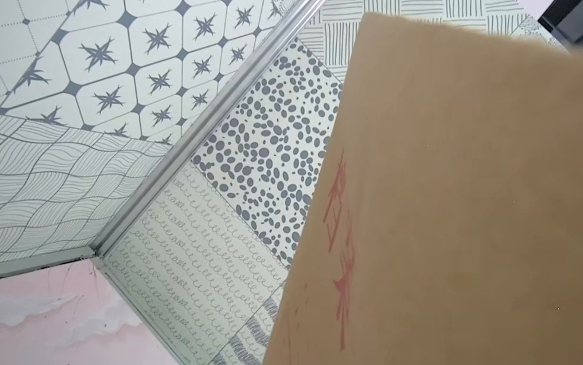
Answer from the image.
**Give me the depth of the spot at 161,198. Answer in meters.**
0.933 m

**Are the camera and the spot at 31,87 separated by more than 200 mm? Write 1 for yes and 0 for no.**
1

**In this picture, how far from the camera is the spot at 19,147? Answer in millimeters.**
588 mm

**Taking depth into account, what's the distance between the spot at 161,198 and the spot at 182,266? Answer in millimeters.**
148 mm

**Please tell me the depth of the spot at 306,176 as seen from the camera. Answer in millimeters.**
842 mm

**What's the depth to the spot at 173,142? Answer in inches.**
34.6 in

